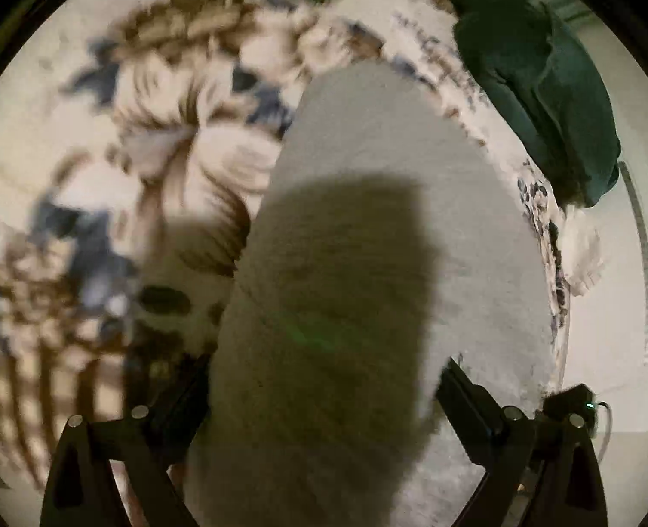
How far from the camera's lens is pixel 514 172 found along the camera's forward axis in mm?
354

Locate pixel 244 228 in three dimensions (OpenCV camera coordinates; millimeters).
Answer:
(-44, -20, 142)

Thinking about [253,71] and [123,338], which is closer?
[123,338]

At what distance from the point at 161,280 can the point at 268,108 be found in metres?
0.132

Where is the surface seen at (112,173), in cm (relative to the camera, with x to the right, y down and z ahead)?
(-11.9, -5.3, 10.6)

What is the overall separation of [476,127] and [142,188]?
0.407 m

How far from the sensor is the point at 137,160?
11.4cm

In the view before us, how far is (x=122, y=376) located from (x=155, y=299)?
0.046m

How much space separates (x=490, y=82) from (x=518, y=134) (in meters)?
0.140

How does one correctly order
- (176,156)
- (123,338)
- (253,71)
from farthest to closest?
(253,71) > (176,156) > (123,338)

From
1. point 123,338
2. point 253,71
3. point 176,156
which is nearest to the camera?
point 123,338

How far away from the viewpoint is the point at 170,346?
0.113m

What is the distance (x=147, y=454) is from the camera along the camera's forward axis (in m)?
0.045

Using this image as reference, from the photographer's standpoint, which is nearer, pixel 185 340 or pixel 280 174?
pixel 185 340

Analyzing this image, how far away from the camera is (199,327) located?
12.2 centimetres

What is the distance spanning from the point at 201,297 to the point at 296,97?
0.156m

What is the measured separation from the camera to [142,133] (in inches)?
4.58

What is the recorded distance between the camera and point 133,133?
11.3cm

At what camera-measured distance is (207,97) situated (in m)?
0.138

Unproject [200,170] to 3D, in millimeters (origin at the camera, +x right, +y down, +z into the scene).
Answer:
(-71, -54, 133)

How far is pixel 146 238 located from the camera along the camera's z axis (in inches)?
4.53

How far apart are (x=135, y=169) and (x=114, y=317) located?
82 millimetres

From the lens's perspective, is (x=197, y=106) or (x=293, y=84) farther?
(x=293, y=84)
